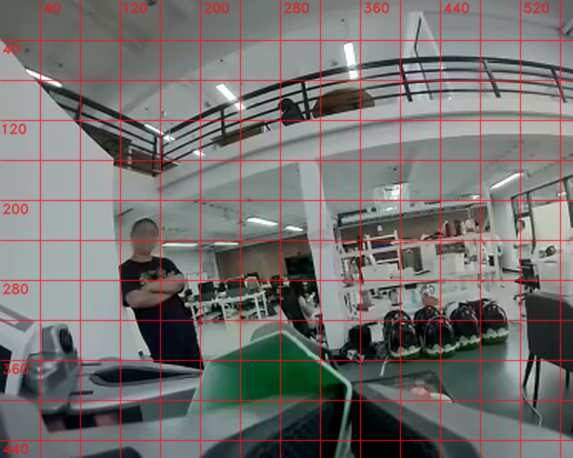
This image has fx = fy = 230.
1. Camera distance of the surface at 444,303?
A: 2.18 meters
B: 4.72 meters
A
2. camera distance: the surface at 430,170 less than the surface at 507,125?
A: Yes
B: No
B
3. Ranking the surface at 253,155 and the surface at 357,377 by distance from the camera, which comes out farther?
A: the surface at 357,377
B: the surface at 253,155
B
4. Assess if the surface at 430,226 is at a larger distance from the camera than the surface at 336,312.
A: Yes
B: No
A
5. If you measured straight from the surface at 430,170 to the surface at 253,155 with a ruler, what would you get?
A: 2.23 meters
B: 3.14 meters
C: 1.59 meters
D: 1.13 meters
B
